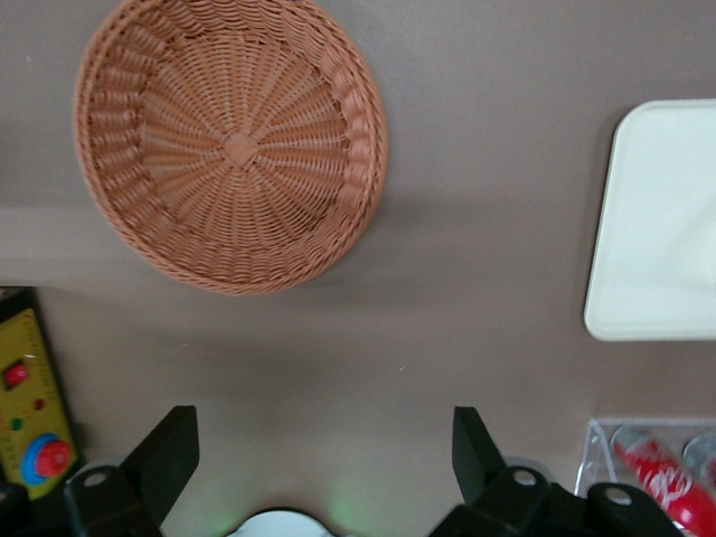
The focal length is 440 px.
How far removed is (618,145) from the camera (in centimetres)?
44.5

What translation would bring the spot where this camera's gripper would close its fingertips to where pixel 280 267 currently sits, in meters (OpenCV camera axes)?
(-0.075, -0.059, 0.302)

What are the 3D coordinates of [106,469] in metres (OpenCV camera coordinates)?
(-0.064, 0.049, 0.109)

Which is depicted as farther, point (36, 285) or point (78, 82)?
point (36, 285)

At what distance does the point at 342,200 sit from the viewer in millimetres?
453

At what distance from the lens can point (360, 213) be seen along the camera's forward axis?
0.429 m

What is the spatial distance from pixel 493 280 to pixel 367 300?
0.150 meters

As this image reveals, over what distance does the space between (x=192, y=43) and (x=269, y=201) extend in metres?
0.167

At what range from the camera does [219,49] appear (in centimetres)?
42.0

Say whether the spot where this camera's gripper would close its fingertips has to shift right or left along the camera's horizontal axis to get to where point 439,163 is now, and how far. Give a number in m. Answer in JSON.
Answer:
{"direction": "right", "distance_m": 0.095}

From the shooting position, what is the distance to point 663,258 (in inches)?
19.24

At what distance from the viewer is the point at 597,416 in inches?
22.39

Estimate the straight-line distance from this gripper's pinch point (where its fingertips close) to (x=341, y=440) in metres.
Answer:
0.464

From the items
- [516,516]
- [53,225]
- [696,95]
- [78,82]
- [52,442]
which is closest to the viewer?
[516,516]

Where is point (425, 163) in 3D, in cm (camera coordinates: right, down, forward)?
(6.9, -11.7, 46.1)

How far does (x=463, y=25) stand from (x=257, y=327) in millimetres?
398

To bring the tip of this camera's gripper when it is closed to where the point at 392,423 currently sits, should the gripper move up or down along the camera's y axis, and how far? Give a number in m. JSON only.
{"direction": "down", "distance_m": 0.148}

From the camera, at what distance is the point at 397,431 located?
1.921ft

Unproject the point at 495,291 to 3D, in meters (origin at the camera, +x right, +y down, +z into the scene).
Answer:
(0.158, 0.020, 0.510)

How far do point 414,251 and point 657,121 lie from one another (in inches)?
10.95

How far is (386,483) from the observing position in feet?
2.031

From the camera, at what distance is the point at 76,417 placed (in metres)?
0.592

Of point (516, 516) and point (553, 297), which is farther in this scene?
point (553, 297)

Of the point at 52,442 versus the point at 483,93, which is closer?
the point at 483,93

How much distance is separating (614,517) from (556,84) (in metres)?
0.440

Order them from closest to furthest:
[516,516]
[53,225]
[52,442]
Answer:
[516,516] → [53,225] → [52,442]

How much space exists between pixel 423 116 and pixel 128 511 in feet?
1.406
